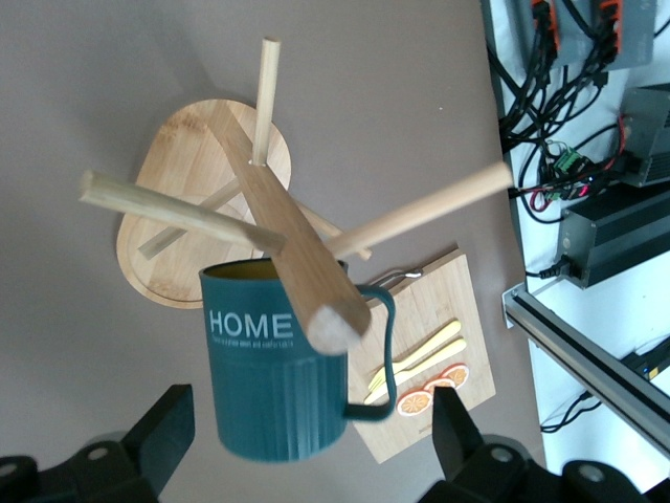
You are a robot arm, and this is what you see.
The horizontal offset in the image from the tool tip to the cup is 0.7 inches left.
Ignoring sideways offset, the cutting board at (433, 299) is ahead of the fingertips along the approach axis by 15.0 inches.
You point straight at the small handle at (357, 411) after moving 0.8 inches right and 1.2 inches down.
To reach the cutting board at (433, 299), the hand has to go right.
